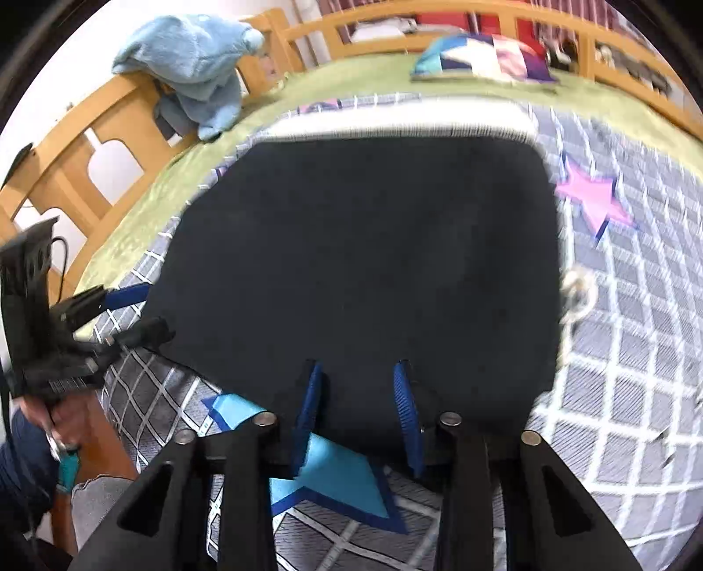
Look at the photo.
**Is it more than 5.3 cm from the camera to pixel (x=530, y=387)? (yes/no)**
Yes.

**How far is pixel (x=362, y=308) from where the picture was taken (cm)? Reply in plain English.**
The camera is 15.1 cm from pixel (x=362, y=308).

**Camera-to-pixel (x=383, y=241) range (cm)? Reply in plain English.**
Estimated at 16.4 cm.

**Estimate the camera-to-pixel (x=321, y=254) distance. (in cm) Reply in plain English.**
I'd estimate 17.8 cm.

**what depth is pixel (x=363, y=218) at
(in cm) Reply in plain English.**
Looks like 17.8 cm.

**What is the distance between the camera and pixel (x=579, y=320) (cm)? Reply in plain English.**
Estimated at 13.8 cm.

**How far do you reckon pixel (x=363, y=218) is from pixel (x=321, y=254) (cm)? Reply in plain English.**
3.7 cm

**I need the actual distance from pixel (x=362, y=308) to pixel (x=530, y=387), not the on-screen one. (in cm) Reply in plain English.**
Estimated: 10.0 cm.

